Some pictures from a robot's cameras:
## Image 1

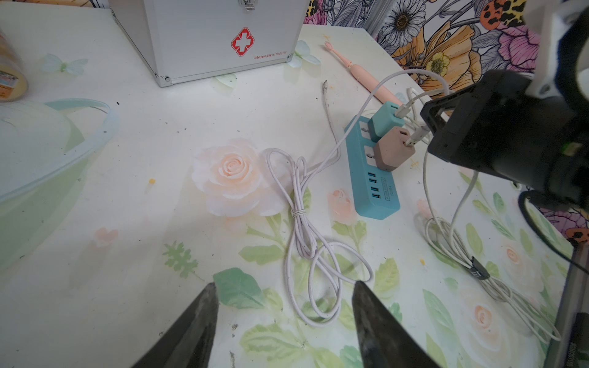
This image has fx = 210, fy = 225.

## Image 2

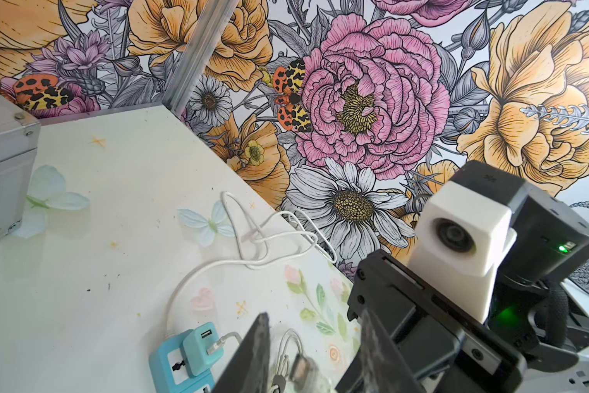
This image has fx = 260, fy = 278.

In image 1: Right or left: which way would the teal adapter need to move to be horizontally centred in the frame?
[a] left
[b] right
[a] left

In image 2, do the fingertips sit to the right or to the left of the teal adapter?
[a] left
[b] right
[b] right

